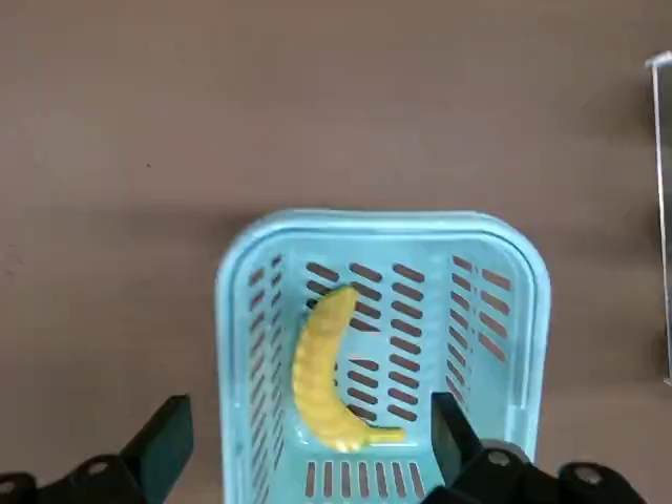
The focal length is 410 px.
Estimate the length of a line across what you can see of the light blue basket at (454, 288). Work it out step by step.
True span ~ 19.7 cm
Opposite edges: (218, 357), (543, 357)
Span in pixels = 543 - 218 = 325 px
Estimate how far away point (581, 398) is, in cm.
41.7
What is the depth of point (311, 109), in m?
0.370
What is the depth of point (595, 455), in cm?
42.7
